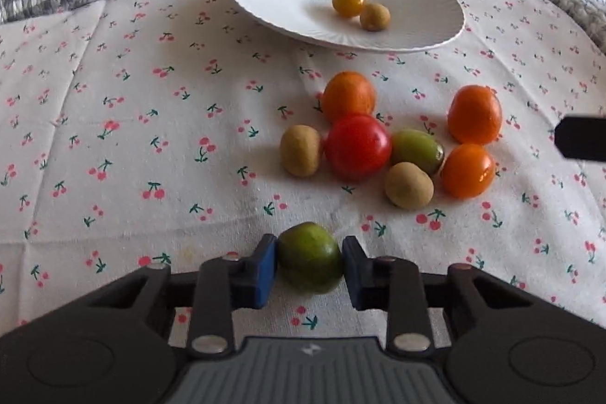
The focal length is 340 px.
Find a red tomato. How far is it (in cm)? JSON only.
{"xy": [358, 147], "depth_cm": 18.7}
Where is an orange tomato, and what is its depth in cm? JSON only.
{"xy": [468, 170], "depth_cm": 18.8}
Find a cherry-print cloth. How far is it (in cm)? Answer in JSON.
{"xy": [83, 152], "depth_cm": 19.8}
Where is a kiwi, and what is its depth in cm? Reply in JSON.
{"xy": [374, 17], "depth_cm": 28.5}
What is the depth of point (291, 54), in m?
0.268
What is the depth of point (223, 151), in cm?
20.7
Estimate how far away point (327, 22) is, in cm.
30.2
